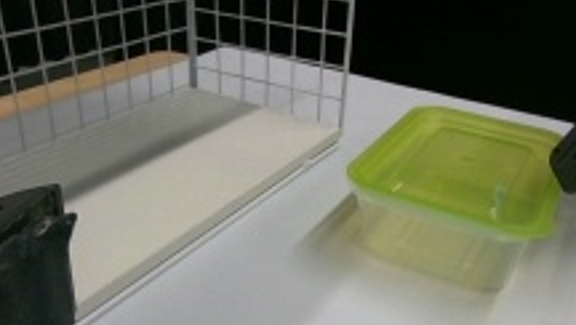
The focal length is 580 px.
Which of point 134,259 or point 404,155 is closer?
point 134,259

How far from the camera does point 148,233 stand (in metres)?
0.321

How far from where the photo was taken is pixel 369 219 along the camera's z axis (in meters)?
0.329

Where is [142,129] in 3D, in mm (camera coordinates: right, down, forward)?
(-113, -25, 452)

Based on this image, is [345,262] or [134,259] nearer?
[134,259]

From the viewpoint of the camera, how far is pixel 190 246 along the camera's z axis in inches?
13.00

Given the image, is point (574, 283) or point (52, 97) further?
point (52, 97)

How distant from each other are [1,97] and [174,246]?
10.82 inches

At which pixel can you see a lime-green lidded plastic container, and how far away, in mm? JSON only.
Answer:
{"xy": [454, 158], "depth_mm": 389}

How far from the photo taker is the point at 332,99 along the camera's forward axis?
557mm

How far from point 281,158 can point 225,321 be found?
160 mm

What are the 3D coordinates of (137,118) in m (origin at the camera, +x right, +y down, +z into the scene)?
(-0.121, -0.035, 0.470)

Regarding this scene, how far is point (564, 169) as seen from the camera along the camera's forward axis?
12.00 inches

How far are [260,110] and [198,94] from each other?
2.61 inches

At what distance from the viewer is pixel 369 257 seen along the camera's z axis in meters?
0.337

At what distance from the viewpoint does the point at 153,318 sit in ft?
0.917

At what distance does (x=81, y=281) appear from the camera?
28.0 cm

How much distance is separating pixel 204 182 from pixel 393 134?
0.416 feet
